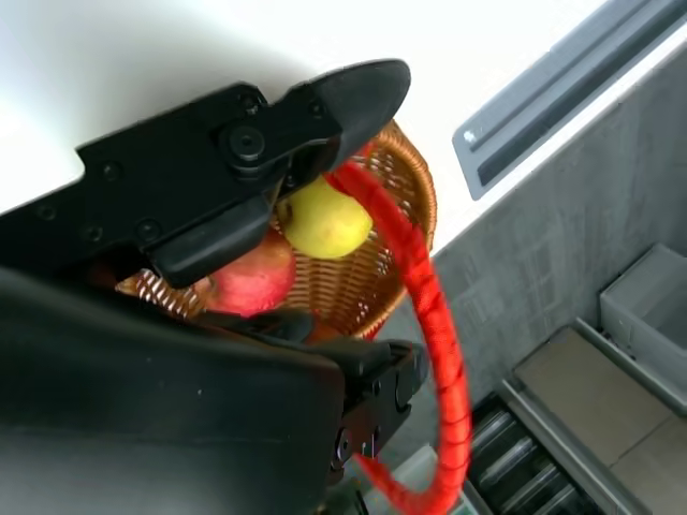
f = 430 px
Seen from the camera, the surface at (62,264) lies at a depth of 0.067 m.
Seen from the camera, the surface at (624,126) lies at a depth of 1.274 m.
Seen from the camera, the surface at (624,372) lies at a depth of 2.002 m.
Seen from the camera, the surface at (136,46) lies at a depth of 0.207 m.
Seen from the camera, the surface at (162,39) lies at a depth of 0.210 m.
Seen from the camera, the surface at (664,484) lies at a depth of 1.756 m.
